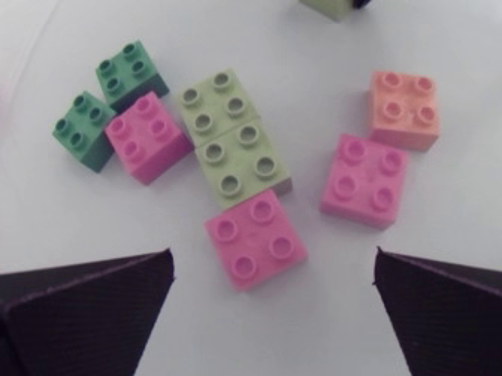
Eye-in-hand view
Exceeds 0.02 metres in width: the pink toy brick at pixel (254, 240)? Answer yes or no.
yes
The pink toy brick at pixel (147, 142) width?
~0.030 metres
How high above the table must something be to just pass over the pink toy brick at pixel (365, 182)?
~0.022 metres
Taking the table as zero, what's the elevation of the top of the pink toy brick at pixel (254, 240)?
~0.022 metres
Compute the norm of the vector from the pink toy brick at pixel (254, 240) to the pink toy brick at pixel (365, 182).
~0.050 metres
